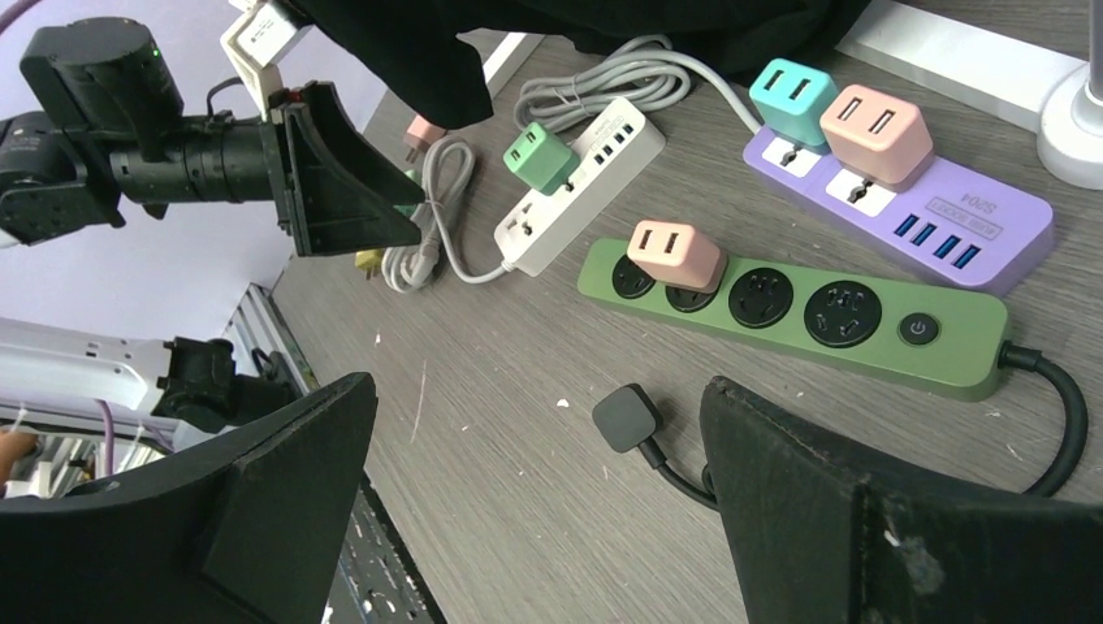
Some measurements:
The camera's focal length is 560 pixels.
<question>In a left-right mirrored copy of the photo, which side of the purple power strip at pixel <963, 224> is the teal plug at pixel <794, 91> on, right or left?</question>
<answer>right</answer>
<question>From the camera's viewpoint, would 'go left of the teal plug at pixel <794, 91>' be a good hint for finding the purple power strip at pixel <963, 224>?</question>
<answer>no</answer>
